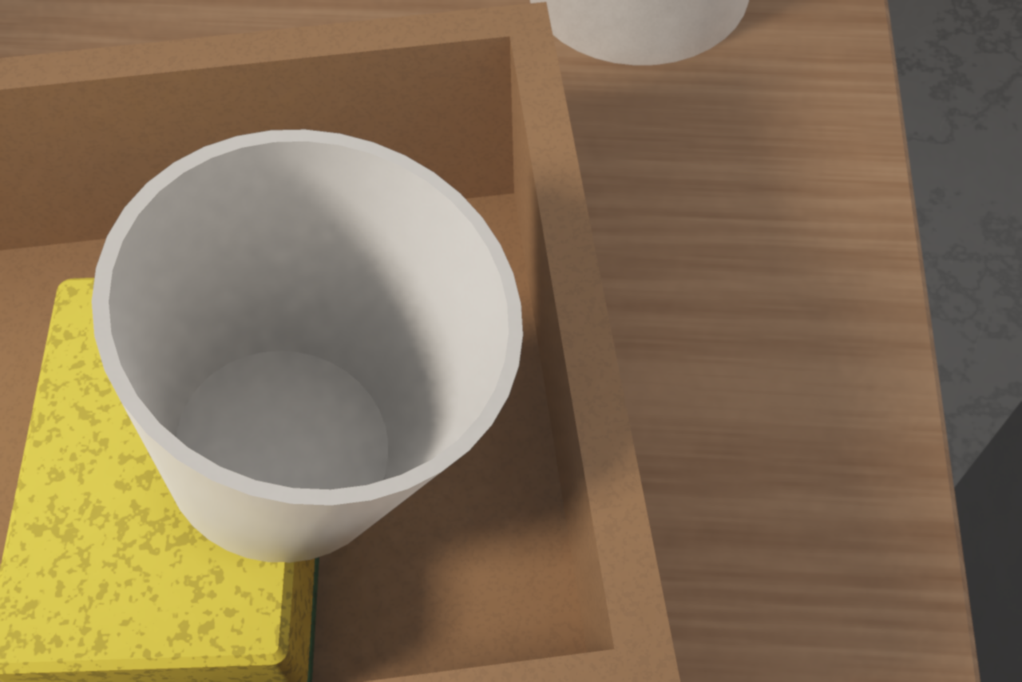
Straight-line distance, the cup at pixel (x=303, y=335) to point (x=742, y=50): 21.2 centimetres.
The range from the camera to the cup at pixel (x=303, y=335) is 30.4 centimetres.
From the viewpoint, point (x=742, y=50) is farther than point (x=332, y=379) by approximately 11.7 centimetres.
The camera sees point (x=21, y=407) at a depth of 35.2 centimetres.
The camera is separated from point (x=34, y=622) by 28.0 centimetres.
From the lens, point (x=433, y=471) is about 22.2 centimetres away.
The scene depth at point (x=571, y=612) is 31.7 centimetres.
Straight-line distance, point (x=34, y=622) to point (x=433, y=471): 12.4 centimetres.
